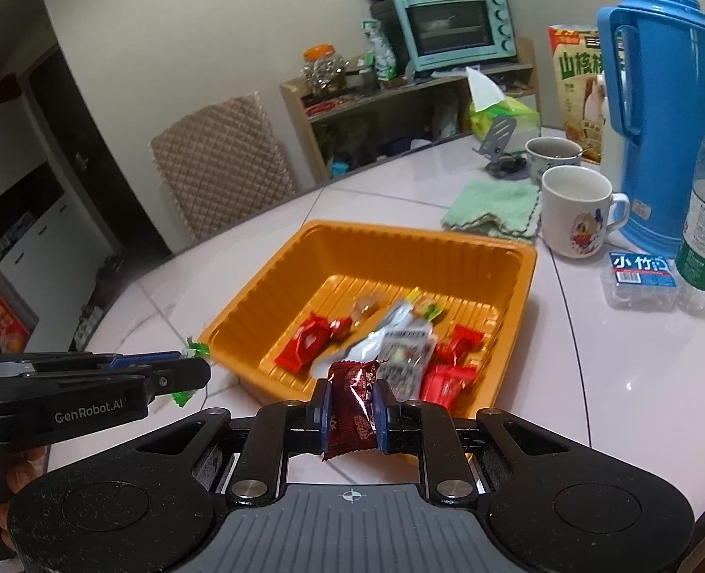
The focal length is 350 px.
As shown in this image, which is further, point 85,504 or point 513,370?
point 513,370

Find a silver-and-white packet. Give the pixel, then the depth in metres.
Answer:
(406, 359), 0.268 metres

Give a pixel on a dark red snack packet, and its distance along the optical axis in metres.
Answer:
(352, 408), 0.132 metres

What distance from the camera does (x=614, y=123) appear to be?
0.879ft

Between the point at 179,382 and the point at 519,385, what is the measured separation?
0.844ft

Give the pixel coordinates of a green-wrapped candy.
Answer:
[193, 351]

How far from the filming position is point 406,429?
9.0 cm

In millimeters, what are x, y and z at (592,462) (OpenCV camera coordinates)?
(51, 37, 54)

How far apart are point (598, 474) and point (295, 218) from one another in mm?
584

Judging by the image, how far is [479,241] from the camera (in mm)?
311

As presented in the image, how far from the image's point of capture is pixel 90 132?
2.105 m

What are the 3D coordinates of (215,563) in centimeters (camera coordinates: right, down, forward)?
(-2.0, 3.9, 3.5)

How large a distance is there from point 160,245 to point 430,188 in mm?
2674

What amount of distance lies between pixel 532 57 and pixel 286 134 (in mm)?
1024

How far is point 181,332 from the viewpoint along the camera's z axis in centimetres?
45.8

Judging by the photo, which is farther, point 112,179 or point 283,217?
point 112,179

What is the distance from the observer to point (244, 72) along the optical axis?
3.666ft

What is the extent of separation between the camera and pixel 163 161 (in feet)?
3.384

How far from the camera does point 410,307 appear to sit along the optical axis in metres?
0.329

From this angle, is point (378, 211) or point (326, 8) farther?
point (326, 8)

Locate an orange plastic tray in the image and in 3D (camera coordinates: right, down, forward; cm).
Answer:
(268, 279), at (-9.2, -0.8, 37.7)
